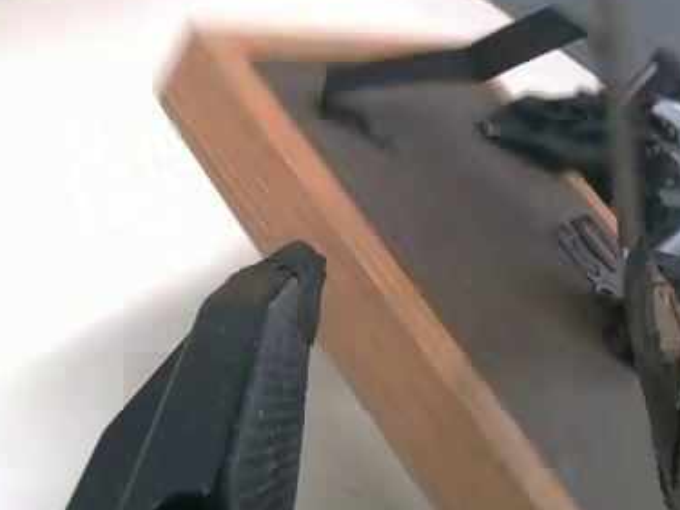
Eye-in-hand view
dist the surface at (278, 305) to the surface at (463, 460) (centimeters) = 7.6
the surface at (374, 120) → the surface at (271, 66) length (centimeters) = 3.6
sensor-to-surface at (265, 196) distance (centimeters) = 17.2
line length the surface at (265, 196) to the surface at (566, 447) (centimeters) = 9.0
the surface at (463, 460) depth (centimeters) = 14.4
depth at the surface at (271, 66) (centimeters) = 19.6
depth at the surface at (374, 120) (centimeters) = 21.5
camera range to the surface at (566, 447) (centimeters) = 15.9
